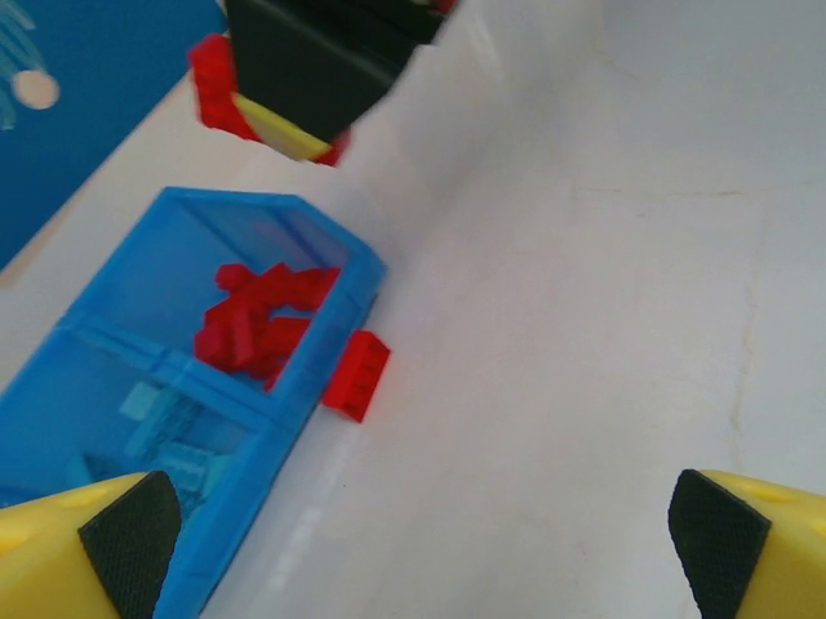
end effector to the small red lego at pixel (x=354, y=381) axial	24.3 centimeters
the small red lego at pixel (x=354, y=381) left-right relation to gripper	Left
